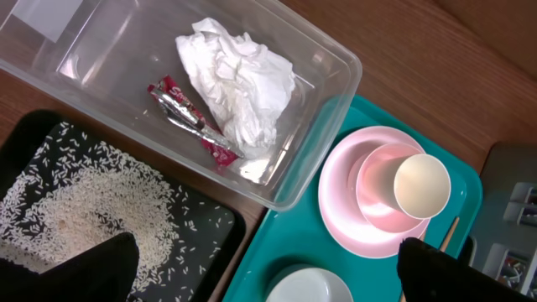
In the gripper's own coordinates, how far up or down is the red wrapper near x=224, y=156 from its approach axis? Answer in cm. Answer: 8.4 down
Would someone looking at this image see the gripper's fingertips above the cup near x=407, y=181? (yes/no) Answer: No.
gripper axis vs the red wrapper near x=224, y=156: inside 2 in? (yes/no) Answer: No.
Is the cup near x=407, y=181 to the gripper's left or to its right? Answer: right
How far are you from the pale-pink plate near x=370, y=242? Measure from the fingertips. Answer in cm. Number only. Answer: 34.7
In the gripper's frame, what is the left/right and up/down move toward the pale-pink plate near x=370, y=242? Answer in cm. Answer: 14.6 right; 22.0 down
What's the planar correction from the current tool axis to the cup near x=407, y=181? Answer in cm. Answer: 16.5 right; 10.3 down
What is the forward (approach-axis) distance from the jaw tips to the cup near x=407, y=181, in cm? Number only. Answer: 20.7
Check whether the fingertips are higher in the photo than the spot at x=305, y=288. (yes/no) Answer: Yes.
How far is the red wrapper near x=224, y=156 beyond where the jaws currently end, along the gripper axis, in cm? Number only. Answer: 23.6
